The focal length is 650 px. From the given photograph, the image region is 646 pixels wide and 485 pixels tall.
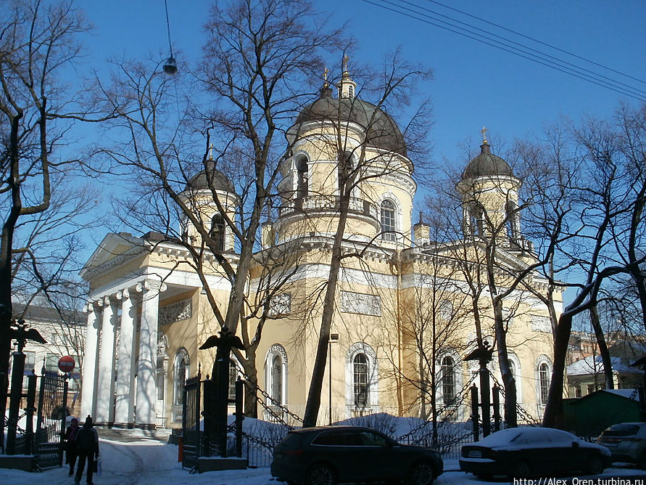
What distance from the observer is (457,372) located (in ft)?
95.5

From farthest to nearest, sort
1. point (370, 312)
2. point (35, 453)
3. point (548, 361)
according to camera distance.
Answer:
point (548, 361) → point (370, 312) → point (35, 453)

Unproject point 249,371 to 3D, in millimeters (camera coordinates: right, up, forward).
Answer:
(-2279, -3966, 19979)

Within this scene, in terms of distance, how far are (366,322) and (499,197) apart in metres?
9.70

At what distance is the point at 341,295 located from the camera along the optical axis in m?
27.7

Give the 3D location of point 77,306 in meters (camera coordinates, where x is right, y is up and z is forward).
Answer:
(-16.91, -4.38, 44.75)

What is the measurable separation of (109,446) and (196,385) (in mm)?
10096

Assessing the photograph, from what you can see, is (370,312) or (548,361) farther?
(548,361)

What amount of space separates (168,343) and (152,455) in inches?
561

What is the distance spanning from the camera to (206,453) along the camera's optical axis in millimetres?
13885

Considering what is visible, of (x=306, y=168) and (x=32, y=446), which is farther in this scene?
(x=306, y=168)

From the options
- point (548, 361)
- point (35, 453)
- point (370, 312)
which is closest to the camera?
point (35, 453)

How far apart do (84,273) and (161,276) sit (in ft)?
28.9

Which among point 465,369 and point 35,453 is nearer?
point 35,453

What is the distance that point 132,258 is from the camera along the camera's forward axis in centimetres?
3050

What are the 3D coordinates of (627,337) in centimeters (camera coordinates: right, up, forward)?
(1143, -355, 2433)

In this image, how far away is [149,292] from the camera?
96.2 feet

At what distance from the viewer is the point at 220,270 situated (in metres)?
32.1

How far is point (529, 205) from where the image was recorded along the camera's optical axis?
71.2ft

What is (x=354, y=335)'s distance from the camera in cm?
2752

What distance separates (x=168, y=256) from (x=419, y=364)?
12.2 metres

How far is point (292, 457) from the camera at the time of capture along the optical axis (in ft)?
37.7

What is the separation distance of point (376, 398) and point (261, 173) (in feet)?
42.2
